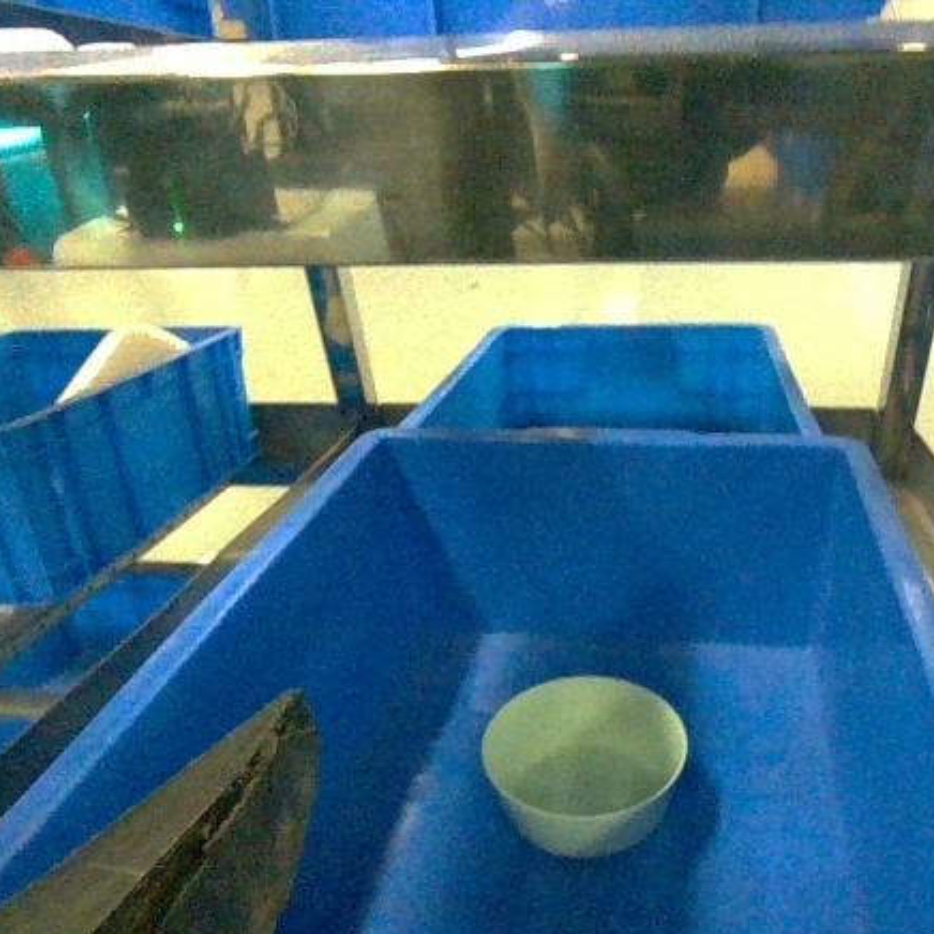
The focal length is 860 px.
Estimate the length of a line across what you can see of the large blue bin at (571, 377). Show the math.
Actual size ≈ 32.6 cm
Endpoints: (451, 376), (794, 380)
Size in pixels = √((794 − 451)² + (380 − 376)²) = 343 px
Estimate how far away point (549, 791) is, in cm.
53.3
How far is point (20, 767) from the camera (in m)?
0.51
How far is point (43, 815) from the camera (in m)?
0.30
